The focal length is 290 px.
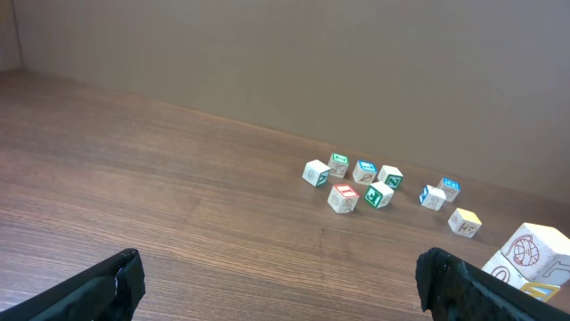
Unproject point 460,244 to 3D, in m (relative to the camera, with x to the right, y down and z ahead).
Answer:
(0.263, 0.126, 0.433)

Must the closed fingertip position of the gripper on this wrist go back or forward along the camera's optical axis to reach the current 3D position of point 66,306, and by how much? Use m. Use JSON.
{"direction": "back", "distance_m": 0.033}

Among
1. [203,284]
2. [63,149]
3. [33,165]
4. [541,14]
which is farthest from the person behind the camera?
[541,14]

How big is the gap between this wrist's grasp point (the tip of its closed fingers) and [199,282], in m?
0.211

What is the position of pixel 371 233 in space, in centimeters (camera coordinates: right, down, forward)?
(11.9, 10.0, 40.3)

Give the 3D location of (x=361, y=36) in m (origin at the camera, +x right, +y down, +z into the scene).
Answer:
(0.137, -0.231, 0.531)

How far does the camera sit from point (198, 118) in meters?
0.579

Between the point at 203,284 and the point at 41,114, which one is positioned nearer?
the point at 203,284

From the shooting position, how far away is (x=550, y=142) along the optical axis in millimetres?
610

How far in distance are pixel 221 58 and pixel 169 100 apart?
0.147 m

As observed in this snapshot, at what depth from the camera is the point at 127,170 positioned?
385 mm

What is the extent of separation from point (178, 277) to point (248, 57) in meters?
0.424

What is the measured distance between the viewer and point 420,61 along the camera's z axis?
0.547 metres

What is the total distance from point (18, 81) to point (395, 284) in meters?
0.708

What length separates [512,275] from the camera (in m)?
0.221

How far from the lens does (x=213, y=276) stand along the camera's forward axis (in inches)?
11.05

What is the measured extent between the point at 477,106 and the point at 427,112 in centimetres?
10.0

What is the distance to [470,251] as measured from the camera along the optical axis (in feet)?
1.396

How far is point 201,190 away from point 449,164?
548mm

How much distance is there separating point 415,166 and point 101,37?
704 mm

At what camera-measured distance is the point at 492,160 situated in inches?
25.13

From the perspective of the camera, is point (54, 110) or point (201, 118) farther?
point (201, 118)

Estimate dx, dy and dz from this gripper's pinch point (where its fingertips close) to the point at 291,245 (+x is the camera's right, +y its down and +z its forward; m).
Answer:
(0.007, 0.066, 0.249)

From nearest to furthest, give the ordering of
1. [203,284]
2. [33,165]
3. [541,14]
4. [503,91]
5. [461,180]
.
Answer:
[203,284], [33,165], [541,14], [503,91], [461,180]

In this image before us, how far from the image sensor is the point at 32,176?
332 mm

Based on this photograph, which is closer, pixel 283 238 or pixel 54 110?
pixel 283 238

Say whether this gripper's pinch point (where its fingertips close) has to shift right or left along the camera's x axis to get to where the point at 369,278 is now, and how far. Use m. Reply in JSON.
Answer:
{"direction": "right", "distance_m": 0.095}
